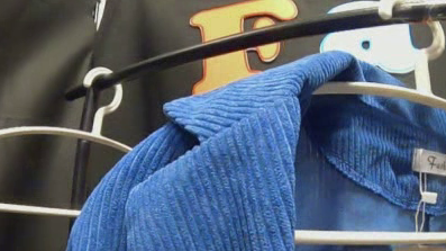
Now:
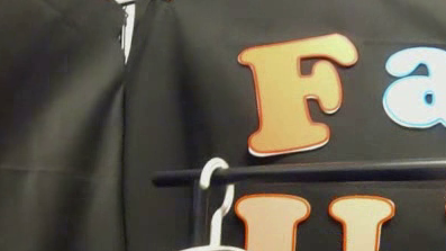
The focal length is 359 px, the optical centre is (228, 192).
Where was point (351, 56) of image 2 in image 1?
[290, 12]
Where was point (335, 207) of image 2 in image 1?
hidden
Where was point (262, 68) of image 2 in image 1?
[209, 27]
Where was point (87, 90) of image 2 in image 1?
[55, 55]
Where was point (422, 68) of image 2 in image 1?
hidden
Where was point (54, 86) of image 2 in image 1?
[24, 49]
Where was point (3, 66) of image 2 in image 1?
out of view
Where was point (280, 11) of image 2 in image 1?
out of view
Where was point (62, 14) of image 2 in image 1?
out of view
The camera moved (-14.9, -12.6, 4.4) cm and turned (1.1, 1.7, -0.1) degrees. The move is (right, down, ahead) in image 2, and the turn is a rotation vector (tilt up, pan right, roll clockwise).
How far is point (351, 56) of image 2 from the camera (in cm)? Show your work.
In image 1: (290, 12)
Lens distortion: too large to triangulate
Depth ≈ 73.3 cm
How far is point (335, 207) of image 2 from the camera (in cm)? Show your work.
In image 1: hidden, so can't triangulate
Depth ≈ 71.3 cm
